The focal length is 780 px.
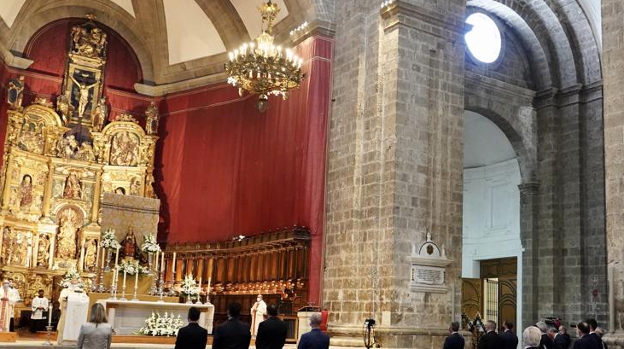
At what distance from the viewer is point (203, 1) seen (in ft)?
67.2

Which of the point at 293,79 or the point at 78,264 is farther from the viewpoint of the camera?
the point at 78,264

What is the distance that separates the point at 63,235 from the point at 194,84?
17.0 feet

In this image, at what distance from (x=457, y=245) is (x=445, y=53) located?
12.8ft

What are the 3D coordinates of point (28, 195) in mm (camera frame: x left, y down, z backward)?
(7045, 515, -20280)

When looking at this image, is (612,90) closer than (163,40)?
Yes

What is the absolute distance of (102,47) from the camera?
871 inches

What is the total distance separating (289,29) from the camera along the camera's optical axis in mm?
17765

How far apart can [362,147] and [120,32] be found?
10131 mm

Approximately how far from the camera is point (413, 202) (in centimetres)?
1474

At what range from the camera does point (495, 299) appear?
22.9 meters

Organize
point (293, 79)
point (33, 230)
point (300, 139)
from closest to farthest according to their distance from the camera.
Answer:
point (293, 79) < point (300, 139) < point (33, 230)

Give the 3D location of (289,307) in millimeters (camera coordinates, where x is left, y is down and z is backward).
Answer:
(436, 2710, -16145)

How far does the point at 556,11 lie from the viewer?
70.5ft

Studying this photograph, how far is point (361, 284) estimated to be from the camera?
1490 cm

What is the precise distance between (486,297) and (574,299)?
3640 mm

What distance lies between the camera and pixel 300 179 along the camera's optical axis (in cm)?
1669

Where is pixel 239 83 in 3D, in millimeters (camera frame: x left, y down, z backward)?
(1224, -1557, -13375)

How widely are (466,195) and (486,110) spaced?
4.50 meters

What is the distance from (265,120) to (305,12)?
284 centimetres

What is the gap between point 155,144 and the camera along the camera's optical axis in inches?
863

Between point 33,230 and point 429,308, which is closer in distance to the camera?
point 429,308

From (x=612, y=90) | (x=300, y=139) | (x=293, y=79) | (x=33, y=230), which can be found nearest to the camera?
(x=612, y=90)
